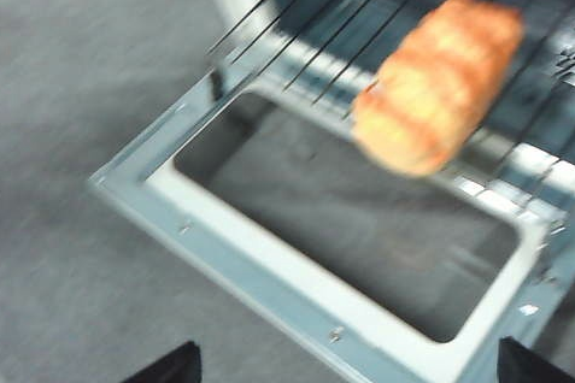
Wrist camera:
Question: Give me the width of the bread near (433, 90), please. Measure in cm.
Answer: 6 centimetres

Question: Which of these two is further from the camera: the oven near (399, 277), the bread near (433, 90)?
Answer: the oven

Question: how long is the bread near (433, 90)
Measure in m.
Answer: 0.11 metres

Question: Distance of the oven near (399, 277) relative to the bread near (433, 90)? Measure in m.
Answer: 0.13 metres

